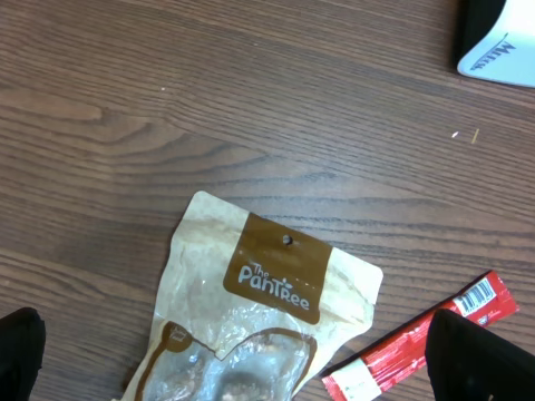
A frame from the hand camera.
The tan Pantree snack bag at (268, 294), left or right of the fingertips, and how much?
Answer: 2.6 cm to the right
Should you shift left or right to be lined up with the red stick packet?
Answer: right
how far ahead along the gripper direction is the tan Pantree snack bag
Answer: approx. 12.3 cm
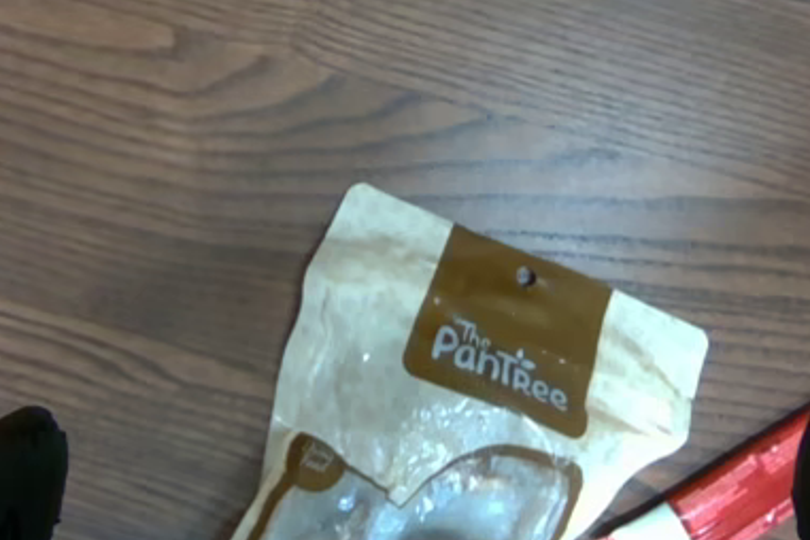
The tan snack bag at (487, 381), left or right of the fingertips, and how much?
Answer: 2.4 cm to the right
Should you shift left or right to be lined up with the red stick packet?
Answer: right
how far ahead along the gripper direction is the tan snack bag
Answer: approx. 12.3 cm
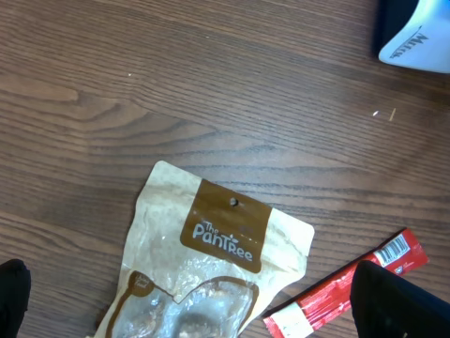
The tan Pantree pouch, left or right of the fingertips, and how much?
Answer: 2.4 cm to the right
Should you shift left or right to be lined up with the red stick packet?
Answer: right
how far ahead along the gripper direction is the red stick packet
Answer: approx. 11.7 cm
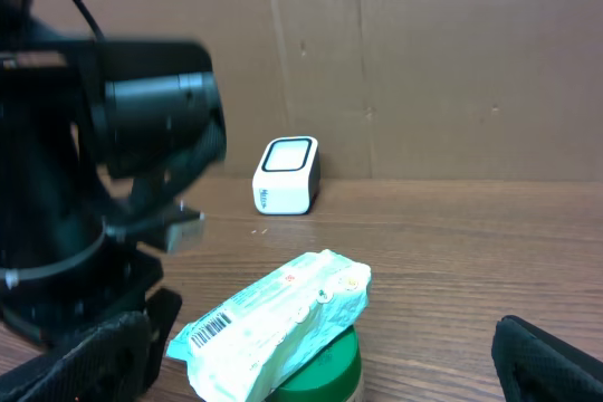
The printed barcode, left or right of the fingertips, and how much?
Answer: 5.6 cm to the left
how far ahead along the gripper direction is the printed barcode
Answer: approx. 7.5 cm
